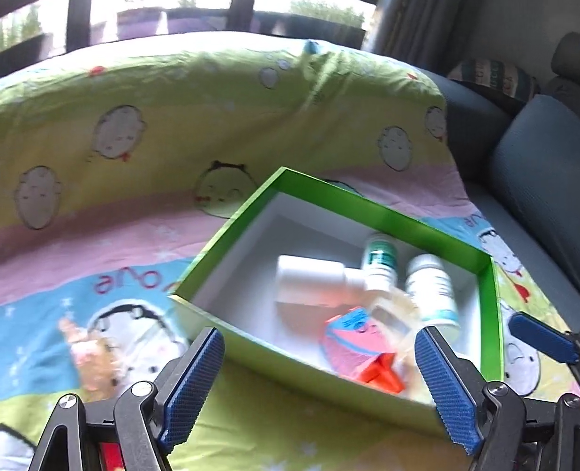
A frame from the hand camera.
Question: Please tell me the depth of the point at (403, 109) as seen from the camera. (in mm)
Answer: 469

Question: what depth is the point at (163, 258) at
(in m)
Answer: 0.299

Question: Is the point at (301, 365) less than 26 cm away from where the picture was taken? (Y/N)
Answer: Y

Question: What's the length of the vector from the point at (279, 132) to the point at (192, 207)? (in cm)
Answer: 16.8

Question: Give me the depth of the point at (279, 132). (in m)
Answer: 0.415

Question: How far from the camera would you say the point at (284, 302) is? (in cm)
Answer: 27.0

